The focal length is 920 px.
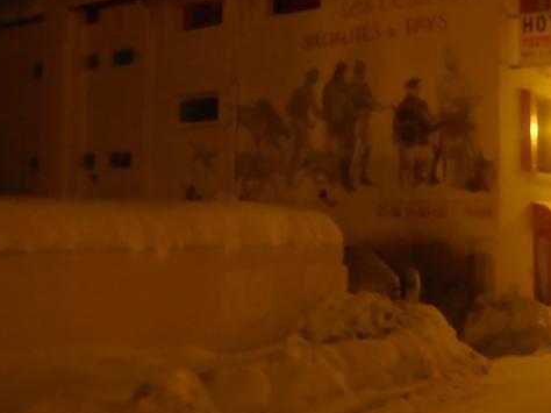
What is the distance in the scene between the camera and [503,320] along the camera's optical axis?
15.1 meters

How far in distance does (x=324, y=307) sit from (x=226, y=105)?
8.79 metres

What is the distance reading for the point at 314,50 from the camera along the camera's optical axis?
18102mm

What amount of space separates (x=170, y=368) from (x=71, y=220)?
1627mm

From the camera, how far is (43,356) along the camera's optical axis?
7896mm

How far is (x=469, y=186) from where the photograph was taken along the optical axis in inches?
625

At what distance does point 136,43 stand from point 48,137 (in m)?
3.28

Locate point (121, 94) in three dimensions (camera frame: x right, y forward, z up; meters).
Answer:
(-3.47, 21.49, 2.56)

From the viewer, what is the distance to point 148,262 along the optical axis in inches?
358

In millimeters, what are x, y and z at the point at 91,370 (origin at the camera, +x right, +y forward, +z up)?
(-1530, 8041, -1374)

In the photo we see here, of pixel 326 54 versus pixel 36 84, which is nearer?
pixel 326 54

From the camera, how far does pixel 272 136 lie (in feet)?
61.2

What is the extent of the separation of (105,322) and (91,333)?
19 centimetres

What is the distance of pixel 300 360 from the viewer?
8.82 metres

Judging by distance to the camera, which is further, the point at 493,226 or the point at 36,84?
the point at 36,84

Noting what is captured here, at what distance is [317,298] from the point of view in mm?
11728

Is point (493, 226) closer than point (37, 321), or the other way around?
point (37, 321)

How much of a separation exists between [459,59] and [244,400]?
9.78 m

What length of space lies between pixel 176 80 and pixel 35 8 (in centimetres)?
500

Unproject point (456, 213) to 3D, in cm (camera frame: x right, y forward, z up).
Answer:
(319, 1603, -12)

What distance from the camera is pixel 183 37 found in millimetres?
20450

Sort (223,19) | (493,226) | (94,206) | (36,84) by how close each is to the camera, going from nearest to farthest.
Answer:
1. (94,206)
2. (493,226)
3. (223,19)
4. (36,84)

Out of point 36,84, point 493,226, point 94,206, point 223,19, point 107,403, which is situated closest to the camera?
point 107,403
